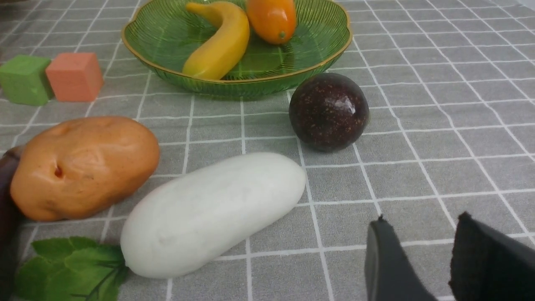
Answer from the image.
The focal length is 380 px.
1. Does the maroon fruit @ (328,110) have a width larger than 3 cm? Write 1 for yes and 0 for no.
1
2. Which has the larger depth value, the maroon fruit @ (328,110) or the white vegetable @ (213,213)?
the maroon fruit
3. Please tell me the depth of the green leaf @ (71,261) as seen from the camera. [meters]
0.21 m
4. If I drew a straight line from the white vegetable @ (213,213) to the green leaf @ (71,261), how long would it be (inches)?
3 in
